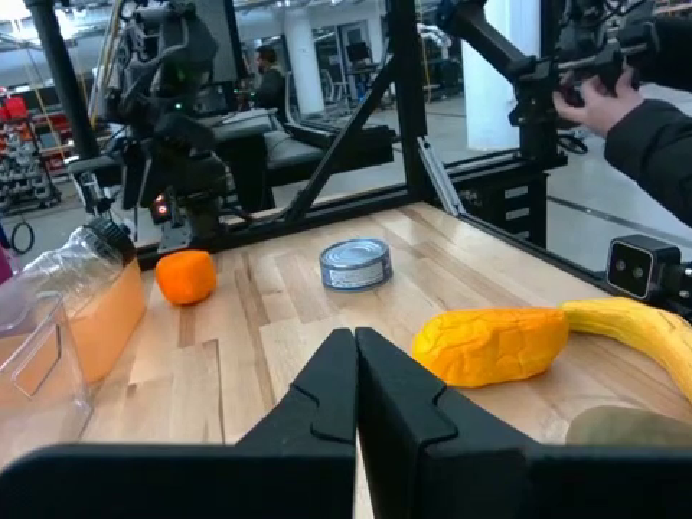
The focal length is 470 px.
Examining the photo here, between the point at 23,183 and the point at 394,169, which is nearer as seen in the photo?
the point at 394,169

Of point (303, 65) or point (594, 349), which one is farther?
point (303, 65)

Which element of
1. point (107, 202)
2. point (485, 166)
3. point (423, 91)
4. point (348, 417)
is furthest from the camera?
point (107, 202)

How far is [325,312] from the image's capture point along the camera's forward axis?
497 mm

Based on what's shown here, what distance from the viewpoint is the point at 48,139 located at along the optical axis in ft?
14.264

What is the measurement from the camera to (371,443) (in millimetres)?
85

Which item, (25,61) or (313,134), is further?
(25,61)

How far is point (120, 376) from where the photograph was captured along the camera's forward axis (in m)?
0.439

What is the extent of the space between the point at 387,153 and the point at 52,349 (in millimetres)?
853

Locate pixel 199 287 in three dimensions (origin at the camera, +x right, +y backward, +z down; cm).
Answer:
(-17.9, -56.0, 3.4)

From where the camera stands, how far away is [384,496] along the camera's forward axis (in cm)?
7.9

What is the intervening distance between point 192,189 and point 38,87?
4.503 m

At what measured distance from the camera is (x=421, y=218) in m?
0.729

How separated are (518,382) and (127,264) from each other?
0.423 metres

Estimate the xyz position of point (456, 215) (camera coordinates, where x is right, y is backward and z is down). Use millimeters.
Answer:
(164, -716, -66)

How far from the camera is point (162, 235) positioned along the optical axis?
778 millimetres

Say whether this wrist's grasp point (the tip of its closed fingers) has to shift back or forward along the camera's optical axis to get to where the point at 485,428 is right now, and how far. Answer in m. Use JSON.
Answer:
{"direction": "back", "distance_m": 0.047}

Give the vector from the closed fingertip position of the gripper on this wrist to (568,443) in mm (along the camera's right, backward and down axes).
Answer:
(118, -149, 79)

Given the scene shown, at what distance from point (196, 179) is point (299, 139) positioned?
56.8 cm

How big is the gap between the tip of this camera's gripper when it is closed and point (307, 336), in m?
0.352

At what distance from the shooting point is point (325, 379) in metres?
0.077

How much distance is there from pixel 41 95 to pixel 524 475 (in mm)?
5177

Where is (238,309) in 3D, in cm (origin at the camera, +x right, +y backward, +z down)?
(-12.6, -53.8, 5.8)

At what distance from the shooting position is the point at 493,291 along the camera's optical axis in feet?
1.578

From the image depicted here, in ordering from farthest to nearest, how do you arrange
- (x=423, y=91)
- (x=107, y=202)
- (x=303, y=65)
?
(x=303, y=65) > (x=107, y=202) > (x=423, y=91)

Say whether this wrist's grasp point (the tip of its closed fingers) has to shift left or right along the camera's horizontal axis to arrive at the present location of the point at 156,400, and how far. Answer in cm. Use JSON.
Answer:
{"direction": "left", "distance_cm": 16.8}

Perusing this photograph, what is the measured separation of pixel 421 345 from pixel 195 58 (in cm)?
40.5
